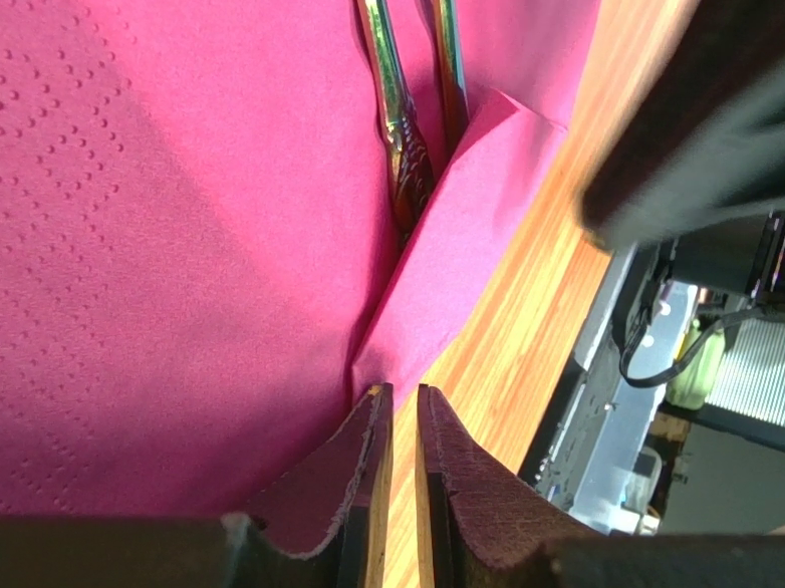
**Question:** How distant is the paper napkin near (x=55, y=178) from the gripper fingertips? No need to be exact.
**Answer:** 9 cm

